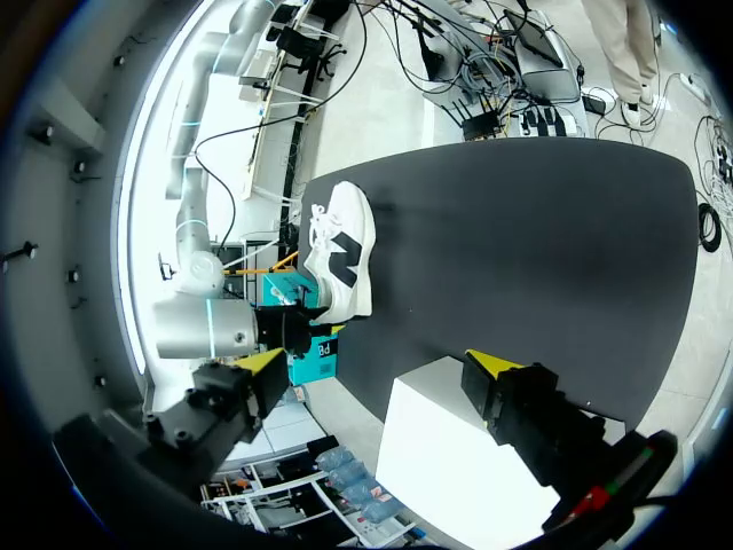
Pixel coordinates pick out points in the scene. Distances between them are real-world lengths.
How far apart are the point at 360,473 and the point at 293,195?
375.0 centimetres

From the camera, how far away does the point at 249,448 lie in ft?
6.826

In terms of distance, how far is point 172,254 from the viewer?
7.826 ft

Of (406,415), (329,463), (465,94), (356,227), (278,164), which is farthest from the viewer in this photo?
(278,164)

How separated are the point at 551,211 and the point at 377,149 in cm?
179.1

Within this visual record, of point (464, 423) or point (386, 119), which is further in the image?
point (386, 119)

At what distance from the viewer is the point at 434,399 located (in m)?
0.283

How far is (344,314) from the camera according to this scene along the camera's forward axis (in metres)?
0.467

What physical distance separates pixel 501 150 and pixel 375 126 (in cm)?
182.6

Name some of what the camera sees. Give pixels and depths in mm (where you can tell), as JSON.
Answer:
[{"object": "black table", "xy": [550, 251], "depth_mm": 282}, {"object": "white sneaker", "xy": [341, 246], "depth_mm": 450}, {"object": "white box", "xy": [458, 458], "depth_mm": 235}, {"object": "teal shoebox", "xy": [306, 364]}]

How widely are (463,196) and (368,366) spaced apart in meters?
0.494

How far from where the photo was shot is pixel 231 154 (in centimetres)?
266.1

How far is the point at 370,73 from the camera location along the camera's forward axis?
1880mm

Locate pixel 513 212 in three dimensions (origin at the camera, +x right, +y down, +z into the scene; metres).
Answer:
(0.217, -0.085, 0.326)

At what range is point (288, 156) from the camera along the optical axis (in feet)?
10.640

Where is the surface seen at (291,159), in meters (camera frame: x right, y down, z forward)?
(-1.273, -1.637, 3.276)

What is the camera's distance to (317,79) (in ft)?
9.375

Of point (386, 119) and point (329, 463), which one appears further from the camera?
point (329, 463)
